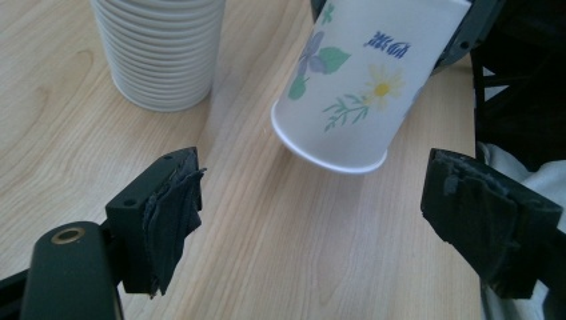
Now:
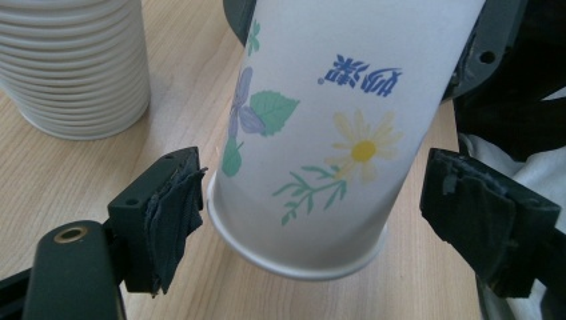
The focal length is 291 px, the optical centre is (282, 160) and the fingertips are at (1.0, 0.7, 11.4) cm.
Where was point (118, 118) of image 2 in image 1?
[189, 95]
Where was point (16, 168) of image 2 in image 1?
[112, 128]
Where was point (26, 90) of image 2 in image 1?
[125, 62]
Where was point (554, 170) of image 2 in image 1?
[563, 177]
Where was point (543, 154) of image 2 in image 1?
[555, 163]
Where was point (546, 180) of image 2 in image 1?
[556, 186]
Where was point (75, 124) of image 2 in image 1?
[157, 97]
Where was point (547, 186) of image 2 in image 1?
[557, 192]
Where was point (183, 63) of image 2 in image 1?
[239, 55]
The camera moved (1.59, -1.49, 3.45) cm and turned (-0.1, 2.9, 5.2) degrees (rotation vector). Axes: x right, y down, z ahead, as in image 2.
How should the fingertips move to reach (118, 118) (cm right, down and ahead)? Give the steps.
In image 1: (189, 95)
Lens distortion: small
With the camera's turn undone = (189, 95) rotated by (0.1, -2.9, -5.2) degrees = (167, 103)
Disparity in x = 167 - 118 = 49 px
Pixels from centre = 167 - 282 = -115 px
Depth = (focal length * move right - pixels from centre * move ahead) / disparity = (291 * 1.59 - (-115) * 3.45) / 49 = (462.69 - (-396.75)) / 49 = 859.44 / 49 = 17.5 cm
Right of the camera ≈ -10.0 cm
Down from the camera ≈ -2.6 cm
Offset = (right, down, depth) - fingertips = (-10.0, -2.6, 17.5) - (1.0, 0.7, 11.4) = (-11.0, -3.3, 6.1) cm
Between the fingers? no
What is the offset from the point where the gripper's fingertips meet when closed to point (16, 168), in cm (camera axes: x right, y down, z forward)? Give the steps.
In image 1: (112, 128)
Lens distortion: small
With the camera's turn undone = (112, 128) rotated by (0.1, -2.9, -5.2) degrees = (89, 143)
Disparity in x = 89 - 16 = 73 px
Pixels from centre = 89 - 282 = -193 px
Depth = (focal length * move right - pixels from centre * move ahead) / disparity = (291 * 1.59 - (-193) * 3.45) / 73 = (462.69 - (-665.85)) / 73 = 1128.54 / 73 = 15.5 cm
Right of the camera ≈ -14.3 cm
Down from the camera ≈ 0.5 cm
Offset = (right, down, depth) - fingertips = (-14.3, 0.5, 15.5) - (1.0, 0.7, 11.4) = (-15.3, -0.2, 4.1) cm
Between the fingers? no
